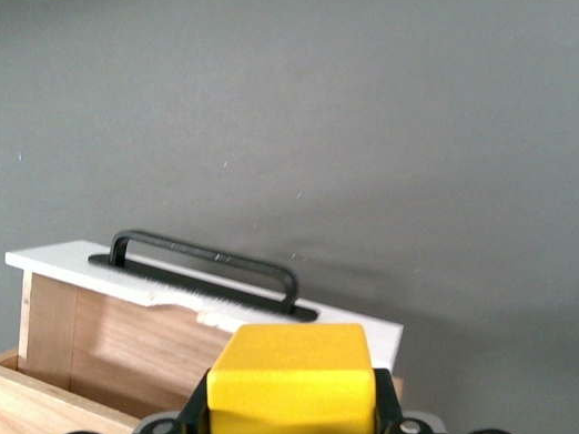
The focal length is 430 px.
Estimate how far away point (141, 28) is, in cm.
47.6
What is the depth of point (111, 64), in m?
0.492
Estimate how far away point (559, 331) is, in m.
0.417
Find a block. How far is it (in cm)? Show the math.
Location: (290, 386)
Edges: (211, 416), (373, 416)
Apparent size = 373 - 211 = 162 px
Actual size ~ 4.9 cm
Distance from the camera = focal length * actual size / apparent size = 430 * 4.9 / 162 = 13.0 cm
